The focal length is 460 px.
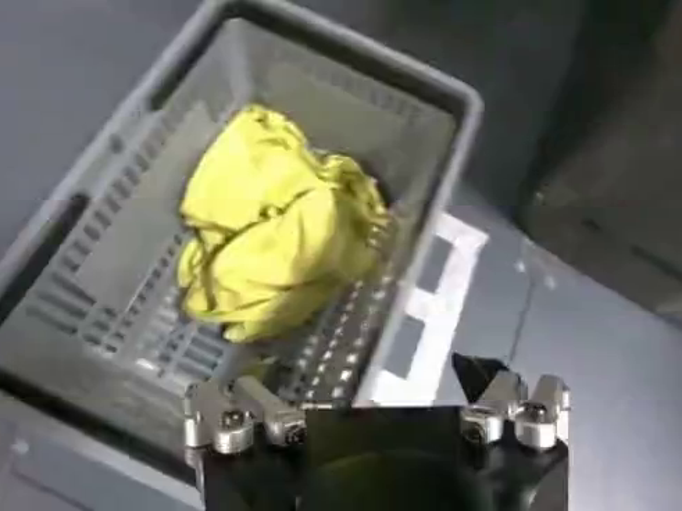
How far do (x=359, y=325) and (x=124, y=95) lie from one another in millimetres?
525

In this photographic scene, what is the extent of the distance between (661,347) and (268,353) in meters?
0.558

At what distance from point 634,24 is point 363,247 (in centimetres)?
79.1

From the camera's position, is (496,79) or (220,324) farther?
(496,79)

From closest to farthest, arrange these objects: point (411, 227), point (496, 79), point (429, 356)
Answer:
point (411, 227)
point (429, 356)
point (496, 79)

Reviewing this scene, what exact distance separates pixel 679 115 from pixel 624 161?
0.078 meters

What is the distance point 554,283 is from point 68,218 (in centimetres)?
61.1

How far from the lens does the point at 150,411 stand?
515 millimetres

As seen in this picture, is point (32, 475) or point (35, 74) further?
point (35, 74)

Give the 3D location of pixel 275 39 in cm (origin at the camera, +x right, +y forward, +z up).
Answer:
(-7.2, 50.9, 23.8)

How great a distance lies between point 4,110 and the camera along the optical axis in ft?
2.175

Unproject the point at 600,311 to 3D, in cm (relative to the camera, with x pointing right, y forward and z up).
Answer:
(37.8, 65.4, -8.2)

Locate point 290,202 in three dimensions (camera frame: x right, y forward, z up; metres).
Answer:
(-0.062, 0.571, 0.066)

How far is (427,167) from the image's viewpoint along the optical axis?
0.520m

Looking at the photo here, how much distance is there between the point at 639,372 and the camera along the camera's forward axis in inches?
24.63

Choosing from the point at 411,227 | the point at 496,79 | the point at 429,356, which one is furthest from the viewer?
the point at 496,79

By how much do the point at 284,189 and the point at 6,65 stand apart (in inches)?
18.98

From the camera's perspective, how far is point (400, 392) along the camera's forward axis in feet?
1.894

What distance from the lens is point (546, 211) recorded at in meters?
0.620

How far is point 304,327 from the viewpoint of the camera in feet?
1.931

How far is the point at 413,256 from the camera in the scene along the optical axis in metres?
0.389

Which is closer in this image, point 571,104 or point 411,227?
point 411,227

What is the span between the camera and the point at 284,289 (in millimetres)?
550
